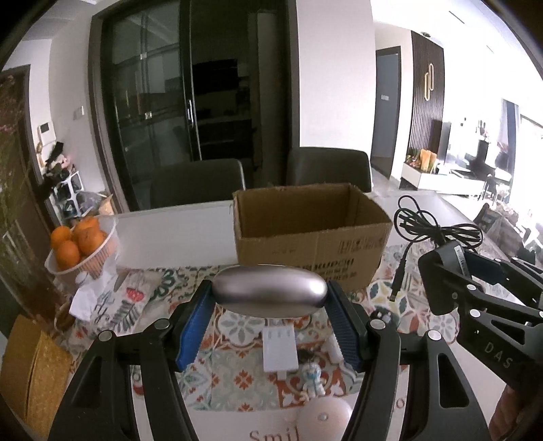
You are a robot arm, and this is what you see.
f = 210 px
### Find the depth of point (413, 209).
59.9 cm

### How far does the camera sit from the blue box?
no blue box in view

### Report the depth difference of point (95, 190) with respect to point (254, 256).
106.1 cm

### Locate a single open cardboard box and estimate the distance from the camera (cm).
(310, 234), 25.4 cm

